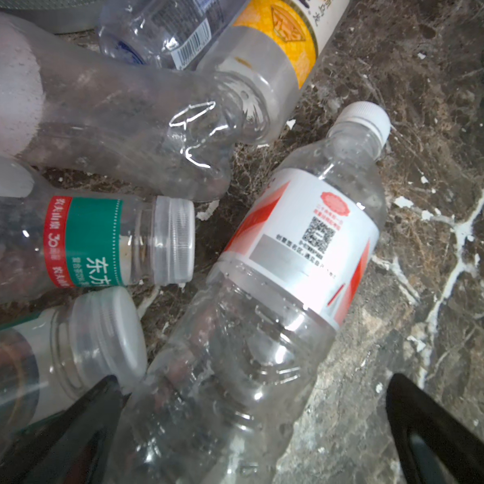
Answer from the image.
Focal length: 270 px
(1) Considering the white-and-red label at x=306, y=236 and the white cap at x=365, y=113, which is farther from the gripper's fingertip position?
Solution: the white cap
(2) From the camera's view, to reach the white-and-red label at x=306, y=236, which way must the green-and-red neck label at x=80, y=220 travel horizontally?
Solution: right
(3) To get the white cap at x=365, y=113 to the green-and-red neck label at x=80, y=220, which way does it have to go in the frame: down or up?
Solution: down
